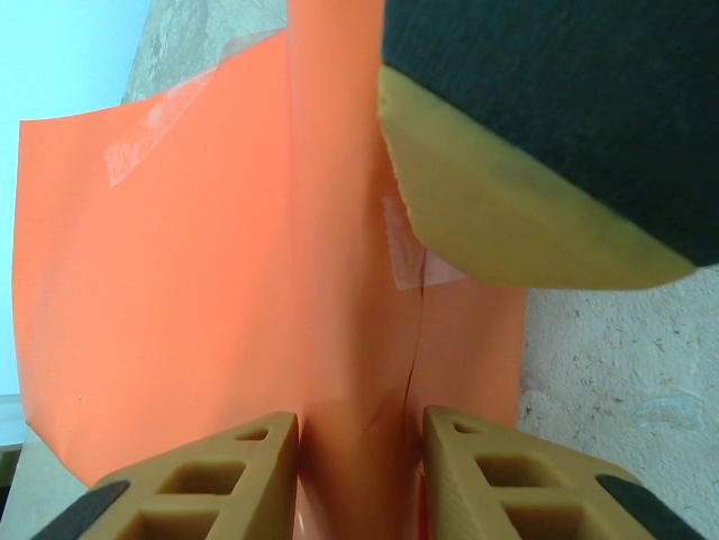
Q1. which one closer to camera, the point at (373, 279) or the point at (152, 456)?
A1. That's the point at (373, 279).

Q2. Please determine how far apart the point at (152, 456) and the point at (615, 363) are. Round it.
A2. Approximately 0.14 metres.

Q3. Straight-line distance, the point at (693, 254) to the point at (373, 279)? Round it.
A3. Roughly 0.05 metres.

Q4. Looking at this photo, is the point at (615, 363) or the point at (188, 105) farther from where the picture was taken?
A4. That would be the point at (188, 105).

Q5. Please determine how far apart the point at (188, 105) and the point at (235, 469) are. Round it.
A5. 0.12 metres or so.

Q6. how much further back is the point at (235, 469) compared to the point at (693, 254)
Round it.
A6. Approximately 0.03 metres.

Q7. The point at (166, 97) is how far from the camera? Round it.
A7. It's about 0.16 metres away.

